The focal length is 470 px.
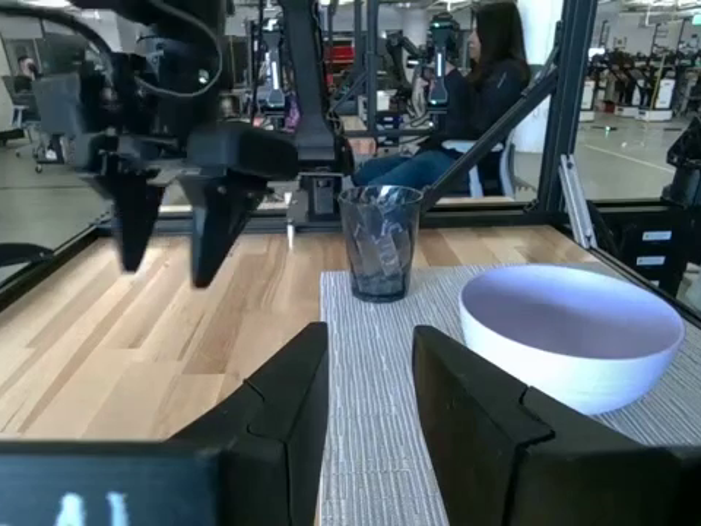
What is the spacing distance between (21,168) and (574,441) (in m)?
5.474

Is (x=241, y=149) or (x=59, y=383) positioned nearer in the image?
(x=241, y=149)

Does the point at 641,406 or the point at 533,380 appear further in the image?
the point at 641,406

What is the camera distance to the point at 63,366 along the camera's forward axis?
42.9 cm

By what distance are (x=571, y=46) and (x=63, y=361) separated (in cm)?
82.5

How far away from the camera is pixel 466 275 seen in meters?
0.630

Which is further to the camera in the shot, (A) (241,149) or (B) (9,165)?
(B) (9,165)

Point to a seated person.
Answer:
(479, 89)

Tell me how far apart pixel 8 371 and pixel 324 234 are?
486 mm

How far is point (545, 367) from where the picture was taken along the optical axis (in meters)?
0.309

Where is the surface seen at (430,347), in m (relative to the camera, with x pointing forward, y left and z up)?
(0.094, -0.016, -0.017)

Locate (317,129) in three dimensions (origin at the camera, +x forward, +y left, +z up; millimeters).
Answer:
(661, 46, 186)

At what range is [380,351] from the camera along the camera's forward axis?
1.490 feet

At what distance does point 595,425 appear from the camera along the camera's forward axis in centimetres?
6.4

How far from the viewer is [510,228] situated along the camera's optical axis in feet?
2.748

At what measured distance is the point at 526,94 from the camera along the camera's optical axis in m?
0.787

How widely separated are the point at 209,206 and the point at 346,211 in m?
0.259

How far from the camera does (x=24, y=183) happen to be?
4287mm
